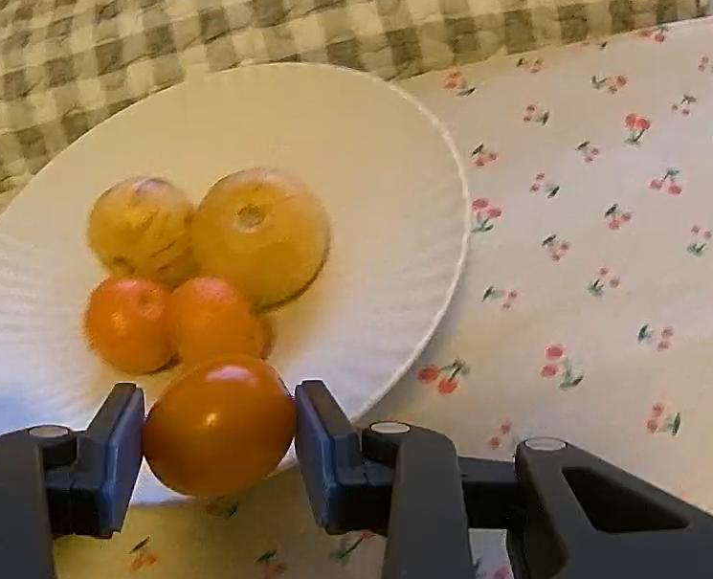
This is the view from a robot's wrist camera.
depth at the spot at pixel 168,279: 269 millimetres
the spot at pixel 533,464 depth value: 92 millimetres
range the spot at pixel 103,269 to the spot at pixel 346,202: 111 millimetres
shallower of the spot at pixel 277,508 and the spot at pixel 346,202: the spot at pixel 277,508
more distant of the spot at pixel 220,350 / the spot at pixel 103,269: the spot at pixel 103,269
the spot at pixel 602,263 distance from viewpoint: 268 millimetres
the spot at pixel 602,263 distance from the spot at pixel 277,508: 152 millimetres
distance the spot at pixel 533,464 to the spot at pixel 168,279: 204 millimetres
